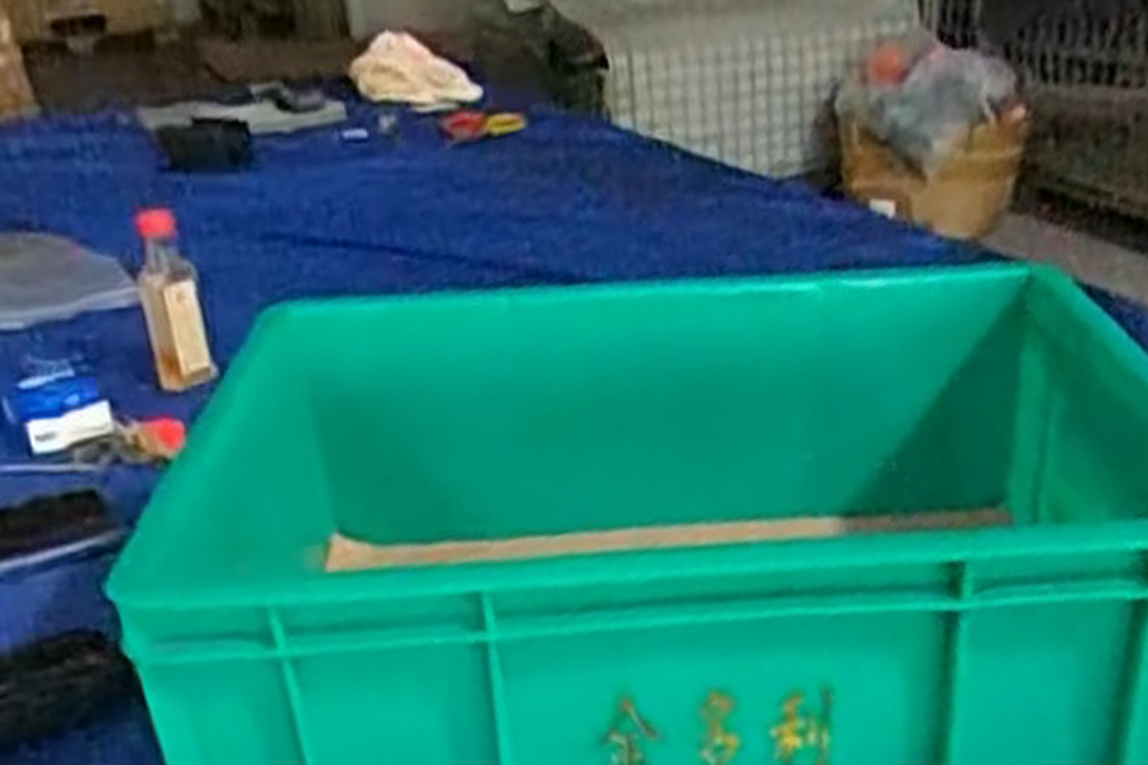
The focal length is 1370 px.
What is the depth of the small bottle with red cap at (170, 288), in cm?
97.1
